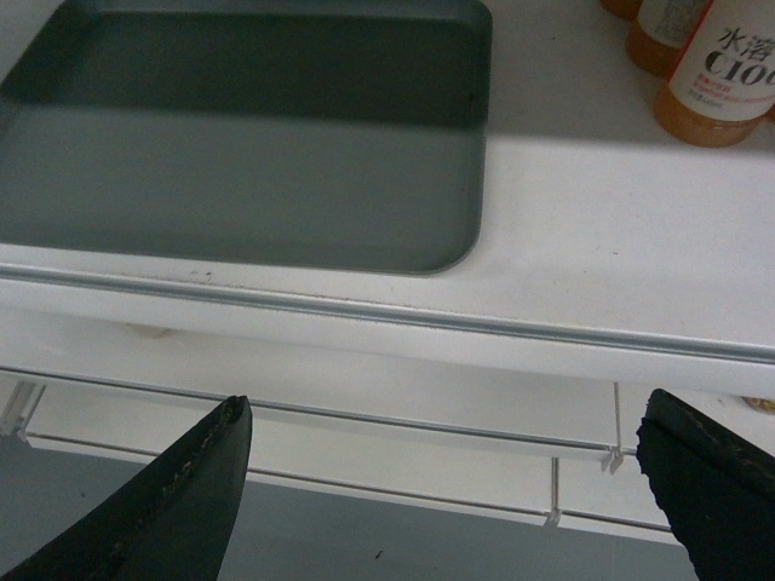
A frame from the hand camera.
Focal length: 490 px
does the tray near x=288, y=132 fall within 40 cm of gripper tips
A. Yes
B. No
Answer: A.
